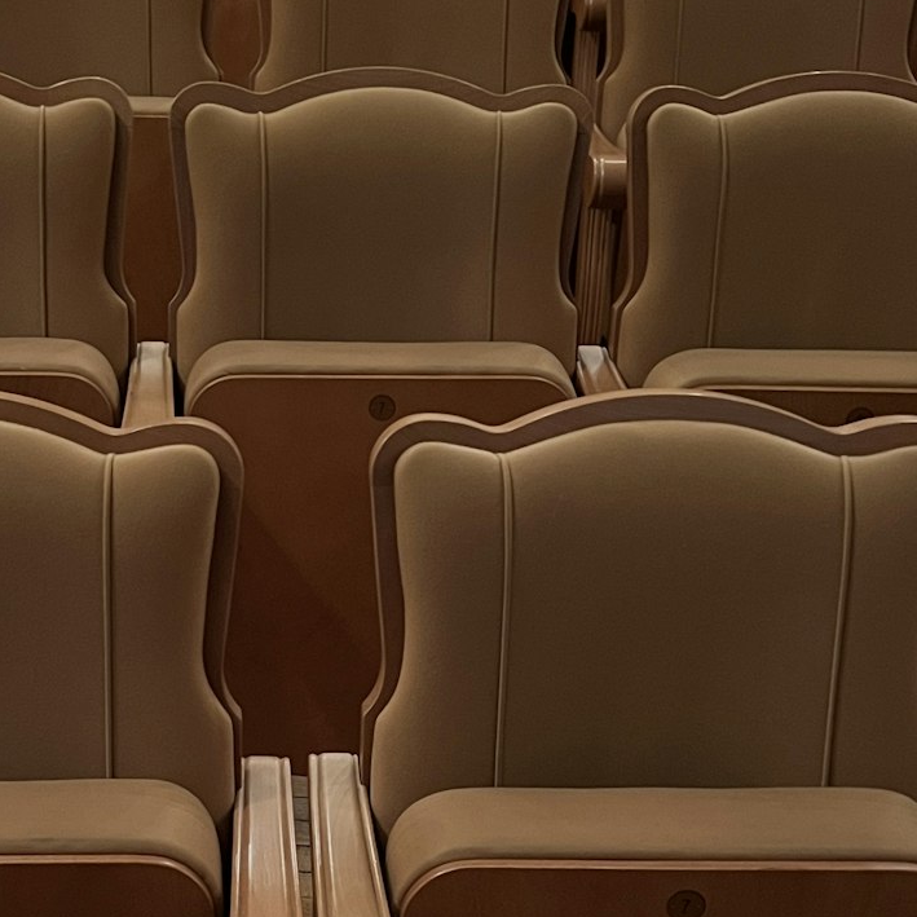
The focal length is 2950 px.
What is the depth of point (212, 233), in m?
3.454
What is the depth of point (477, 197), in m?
3.430
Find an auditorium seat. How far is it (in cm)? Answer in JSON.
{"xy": [358, 333], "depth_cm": 347.3}
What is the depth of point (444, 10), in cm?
421.5
